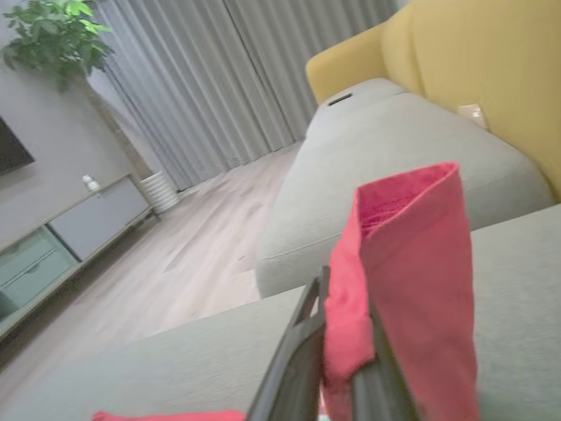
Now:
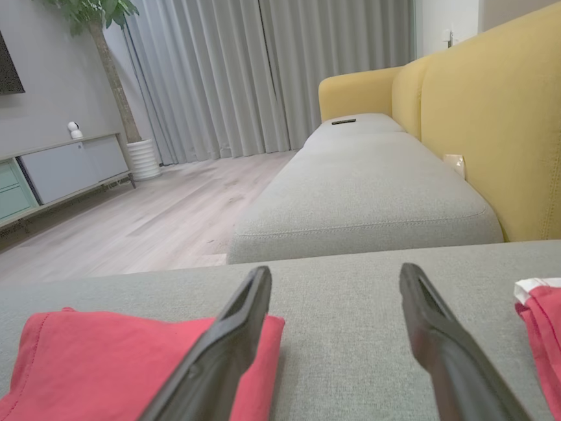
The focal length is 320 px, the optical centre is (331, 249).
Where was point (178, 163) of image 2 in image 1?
[193, 185]
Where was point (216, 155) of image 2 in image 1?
[226, 167]
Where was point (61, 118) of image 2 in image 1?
[75, 174]
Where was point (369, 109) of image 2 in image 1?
[362, 77]
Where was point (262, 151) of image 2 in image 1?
[268, 151]
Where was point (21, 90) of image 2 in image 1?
[31, 160]
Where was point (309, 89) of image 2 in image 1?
[297, 75]
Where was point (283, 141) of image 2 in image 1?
[285, 135]
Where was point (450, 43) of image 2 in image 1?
out of view
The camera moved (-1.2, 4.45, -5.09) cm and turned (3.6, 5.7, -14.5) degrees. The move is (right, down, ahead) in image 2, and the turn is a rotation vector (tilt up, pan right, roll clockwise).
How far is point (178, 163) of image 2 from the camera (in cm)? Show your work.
In image 1: (193, 185)
Lens distortion: small
Without the rotation = (193, 185) rotated by (-3.6, -5.7, 14.5) degrees = (175, 166)
Parallax in x = 175 - 178 = -3 px, too small to triangulate
Estimated depth ≈ 396.5 cm
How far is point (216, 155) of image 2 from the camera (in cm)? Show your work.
In image 1: (226, 167)
Lens distortion: small
Without the rotation = (226, 167) rotated by (-3.6, -5.7, 14.5) degrees = (214, 157)
Parallax in x = 214 - 216 = -2 px, too small to triangulate
Estimated depth ≈ 390.7 cm
